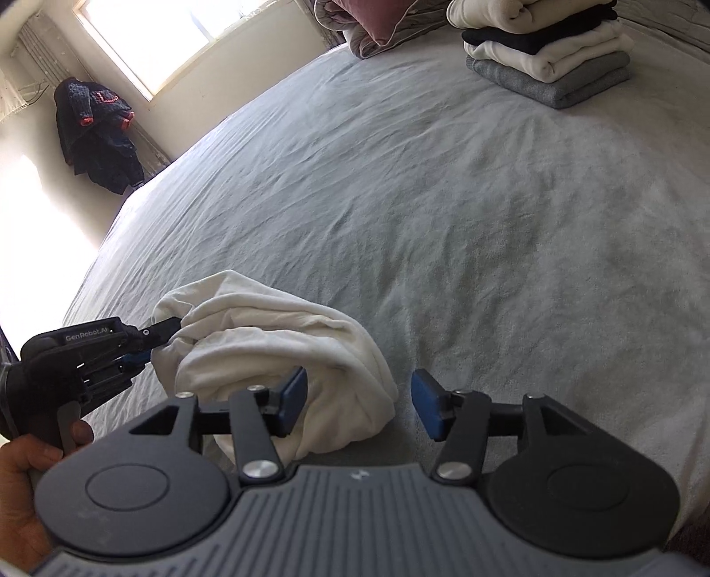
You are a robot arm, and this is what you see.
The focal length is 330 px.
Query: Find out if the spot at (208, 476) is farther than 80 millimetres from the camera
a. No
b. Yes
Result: a
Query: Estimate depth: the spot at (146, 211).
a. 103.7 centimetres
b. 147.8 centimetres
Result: a
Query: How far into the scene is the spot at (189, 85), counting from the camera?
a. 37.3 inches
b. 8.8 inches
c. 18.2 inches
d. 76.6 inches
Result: d
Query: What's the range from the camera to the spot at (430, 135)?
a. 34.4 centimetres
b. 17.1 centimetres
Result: a
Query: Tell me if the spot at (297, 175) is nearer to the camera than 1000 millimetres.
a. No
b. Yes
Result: b
